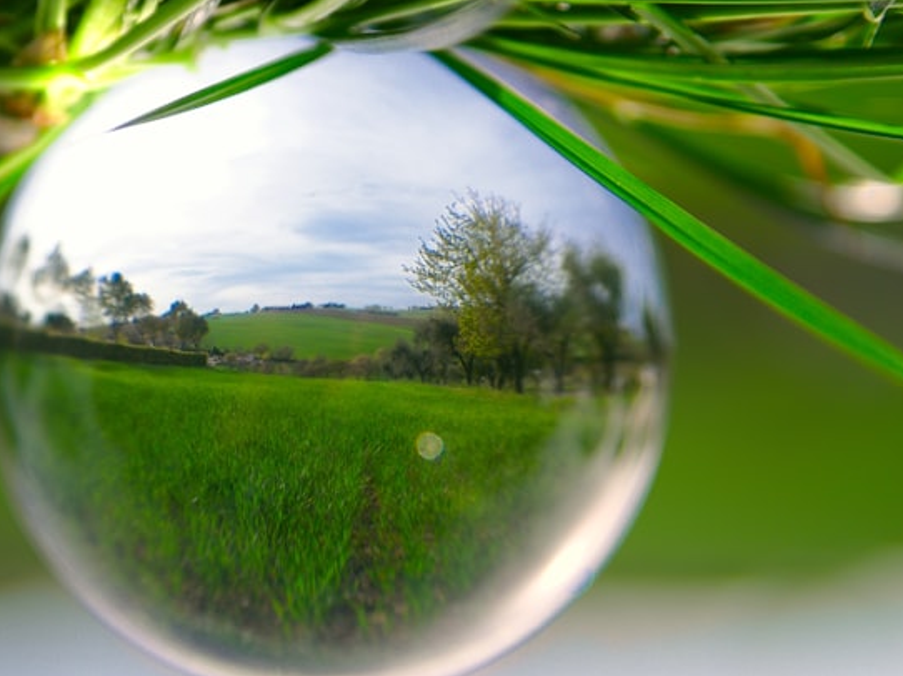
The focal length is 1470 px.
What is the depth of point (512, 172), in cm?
17.4
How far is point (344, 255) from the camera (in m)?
0.167
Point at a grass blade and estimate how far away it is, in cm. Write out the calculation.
Position in the image: (234, 85)
Edge pixels: (112, 130), (330, 47)
Span in the image = sqrt((330 - 112)^2 + (130 - 47)^2) = 233 px
Real span ≈ 2.6 cm
Distance = focal length * real span / span in the image = 1470 * 2.6 / 233 = 16.4 cm
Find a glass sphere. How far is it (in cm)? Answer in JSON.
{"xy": [320, 370], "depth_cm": 16.7}
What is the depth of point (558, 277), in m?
0.174
